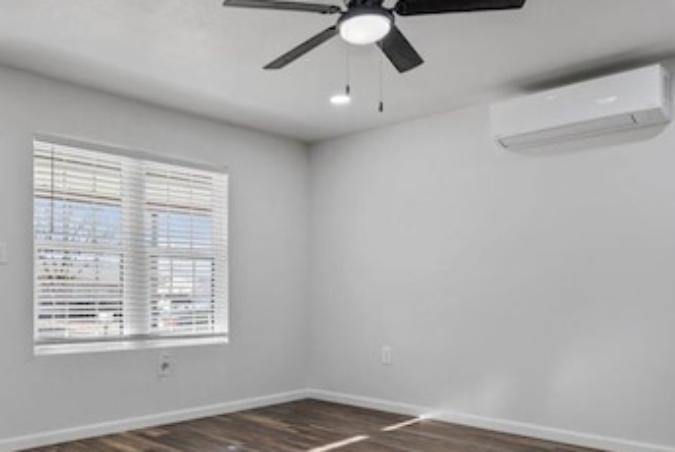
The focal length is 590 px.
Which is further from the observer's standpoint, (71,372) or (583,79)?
(583,79)

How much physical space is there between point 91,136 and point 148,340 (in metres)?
1.64

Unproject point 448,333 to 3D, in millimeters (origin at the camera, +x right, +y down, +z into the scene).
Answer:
(897, 915, 5058)

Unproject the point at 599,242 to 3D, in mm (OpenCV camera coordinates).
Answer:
(1781, 148, 4463)

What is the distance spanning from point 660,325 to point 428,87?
88.0 inches

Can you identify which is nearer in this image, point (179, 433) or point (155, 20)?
point (155, 20)

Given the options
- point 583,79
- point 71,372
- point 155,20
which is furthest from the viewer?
point 583,79

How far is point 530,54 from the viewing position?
13.5 ft

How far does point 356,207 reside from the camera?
5785 millimetres

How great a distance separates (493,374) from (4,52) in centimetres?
420

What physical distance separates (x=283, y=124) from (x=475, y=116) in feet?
5.36

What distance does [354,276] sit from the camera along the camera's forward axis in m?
5.72

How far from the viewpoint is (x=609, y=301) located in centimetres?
437

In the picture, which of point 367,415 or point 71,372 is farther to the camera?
point 367,415

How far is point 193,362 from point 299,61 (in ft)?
8.33

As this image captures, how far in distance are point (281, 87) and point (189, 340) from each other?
2191 millimetres

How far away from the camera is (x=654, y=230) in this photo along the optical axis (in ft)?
13.9

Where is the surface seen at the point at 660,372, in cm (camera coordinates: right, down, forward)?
(205, 98, 411)

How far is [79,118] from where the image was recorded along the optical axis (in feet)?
13.8

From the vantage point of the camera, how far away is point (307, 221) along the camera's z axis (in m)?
6.12

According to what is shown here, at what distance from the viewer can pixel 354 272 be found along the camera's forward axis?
18.8ft

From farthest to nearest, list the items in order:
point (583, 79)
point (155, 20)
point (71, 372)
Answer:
1. point (583, 79)
2. point (71, 372)
3. point (155, 20)

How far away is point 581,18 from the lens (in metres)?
3.67
